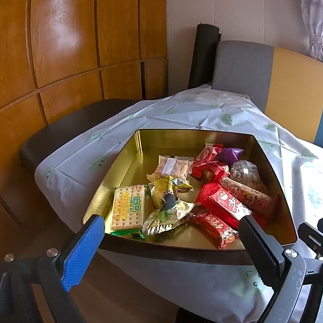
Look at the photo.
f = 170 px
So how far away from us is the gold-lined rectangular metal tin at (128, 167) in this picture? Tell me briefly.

It's roughly 0.358 m from the lens.

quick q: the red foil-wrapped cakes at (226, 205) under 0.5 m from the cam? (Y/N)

Y.

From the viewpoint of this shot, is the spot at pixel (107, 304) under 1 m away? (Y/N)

Y.

